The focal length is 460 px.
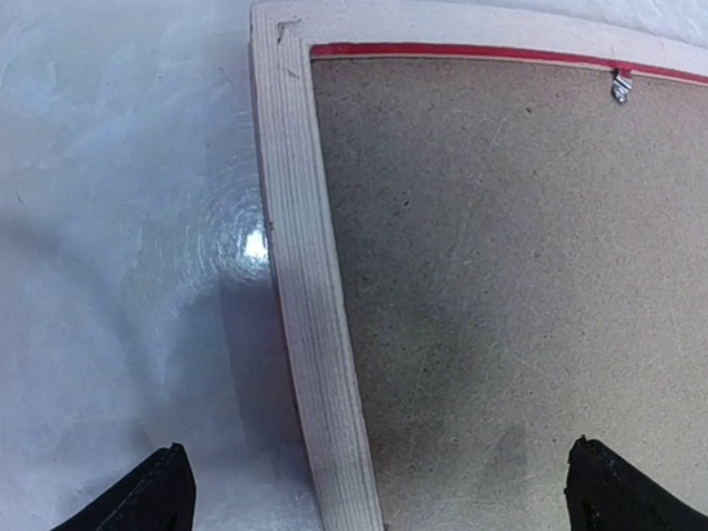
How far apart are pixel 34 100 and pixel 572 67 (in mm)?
181

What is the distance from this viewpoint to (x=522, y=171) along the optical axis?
0.426 feet

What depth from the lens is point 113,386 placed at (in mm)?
112

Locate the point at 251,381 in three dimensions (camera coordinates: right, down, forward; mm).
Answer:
(-28, 32, 120)

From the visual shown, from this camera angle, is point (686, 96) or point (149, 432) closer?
point (149, 432)

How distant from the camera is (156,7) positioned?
0.396 ft

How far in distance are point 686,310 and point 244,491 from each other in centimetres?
16.6

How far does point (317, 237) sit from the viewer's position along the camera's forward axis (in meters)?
0.107

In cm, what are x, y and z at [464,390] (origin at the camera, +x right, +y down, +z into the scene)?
(3.0, 3.5, 12.1)

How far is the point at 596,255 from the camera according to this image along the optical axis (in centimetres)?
13.3

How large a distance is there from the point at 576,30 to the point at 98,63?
15.9 cm

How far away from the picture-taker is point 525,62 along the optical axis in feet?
0.441

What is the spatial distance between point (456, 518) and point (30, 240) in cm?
14.7

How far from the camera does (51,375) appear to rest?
108mm

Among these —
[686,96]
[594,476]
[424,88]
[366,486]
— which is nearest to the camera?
[594,476]

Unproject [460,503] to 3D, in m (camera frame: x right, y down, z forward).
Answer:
(0.030, 0.069, 0.118)

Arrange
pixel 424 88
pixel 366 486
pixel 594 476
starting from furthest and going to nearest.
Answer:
1. pixel 424 88
2. pixel 366 486
3. pixel 594 476

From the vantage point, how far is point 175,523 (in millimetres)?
87

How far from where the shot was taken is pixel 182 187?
12.0cm

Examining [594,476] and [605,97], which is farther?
[605,97]

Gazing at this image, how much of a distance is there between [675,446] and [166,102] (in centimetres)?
21.5

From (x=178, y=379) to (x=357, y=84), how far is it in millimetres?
95

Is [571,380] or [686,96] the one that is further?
[686,96]
